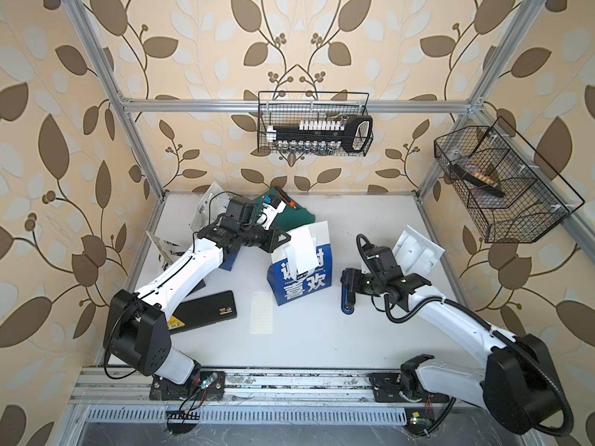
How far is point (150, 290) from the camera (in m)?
0.462
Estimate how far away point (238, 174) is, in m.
1.187
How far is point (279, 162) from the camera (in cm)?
113.8
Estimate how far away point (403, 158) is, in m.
1.126
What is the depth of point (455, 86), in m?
0.896
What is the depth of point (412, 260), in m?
0.822
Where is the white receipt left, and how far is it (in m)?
(259, 320), 0.881 m
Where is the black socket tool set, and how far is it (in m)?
(349, 134), 0.853 m
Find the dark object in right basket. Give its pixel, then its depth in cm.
(469, 178), 75.9 cm
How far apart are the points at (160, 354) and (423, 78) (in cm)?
104.9
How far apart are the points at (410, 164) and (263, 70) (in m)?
0.688
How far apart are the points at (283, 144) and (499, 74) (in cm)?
69.3
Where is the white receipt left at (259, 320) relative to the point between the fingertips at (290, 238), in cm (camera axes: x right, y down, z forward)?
-9.3, 26.9, 8.6
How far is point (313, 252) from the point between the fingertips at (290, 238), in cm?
8.7
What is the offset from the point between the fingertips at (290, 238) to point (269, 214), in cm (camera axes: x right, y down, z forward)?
-5.8, -6.7, -7.2
